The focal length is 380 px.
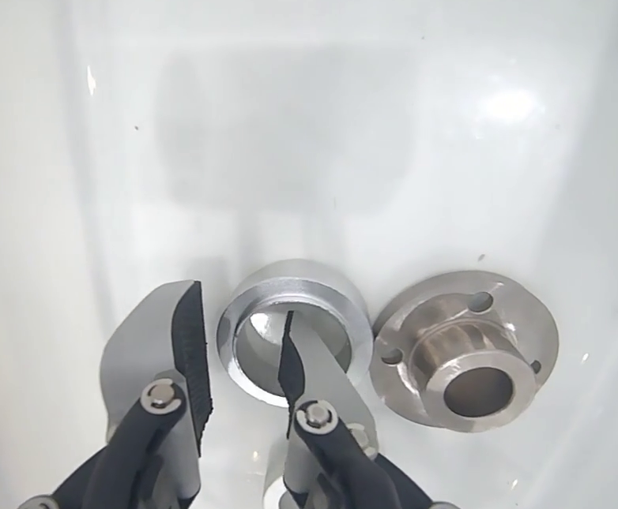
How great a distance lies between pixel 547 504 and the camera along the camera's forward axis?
156 mm

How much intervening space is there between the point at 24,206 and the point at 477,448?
189 millimetres

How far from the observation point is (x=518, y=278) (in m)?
0.13

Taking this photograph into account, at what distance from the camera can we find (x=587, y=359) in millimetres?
134

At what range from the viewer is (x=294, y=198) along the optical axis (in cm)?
11.8

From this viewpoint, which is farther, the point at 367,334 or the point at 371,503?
the point at 367,334

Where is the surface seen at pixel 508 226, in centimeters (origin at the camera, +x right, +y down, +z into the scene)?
(5.7, -0.7, 12.1)

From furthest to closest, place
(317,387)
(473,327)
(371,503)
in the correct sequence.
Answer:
(473,327), (317,387), (371,503)

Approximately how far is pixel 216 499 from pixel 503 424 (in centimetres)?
12.7

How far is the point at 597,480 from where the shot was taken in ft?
0.50

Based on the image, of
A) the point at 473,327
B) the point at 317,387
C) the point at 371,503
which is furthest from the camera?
the point at 473,327

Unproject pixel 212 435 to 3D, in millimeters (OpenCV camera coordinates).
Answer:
(-39, 75, 146)

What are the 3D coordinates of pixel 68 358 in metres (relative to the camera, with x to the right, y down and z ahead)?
(-0.097, 0.041, 0.135)

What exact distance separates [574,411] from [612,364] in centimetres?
2.1

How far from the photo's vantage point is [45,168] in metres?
0.11

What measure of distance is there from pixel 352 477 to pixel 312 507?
0.62 inches

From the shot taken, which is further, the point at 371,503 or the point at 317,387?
the point at 317,387

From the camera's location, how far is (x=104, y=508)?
0.05 m

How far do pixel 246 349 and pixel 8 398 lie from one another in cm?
12.1

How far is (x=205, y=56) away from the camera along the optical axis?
0.11 meters

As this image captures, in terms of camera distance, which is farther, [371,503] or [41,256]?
[41,256]

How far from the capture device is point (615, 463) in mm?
149

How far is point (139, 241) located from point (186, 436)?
0.07 m
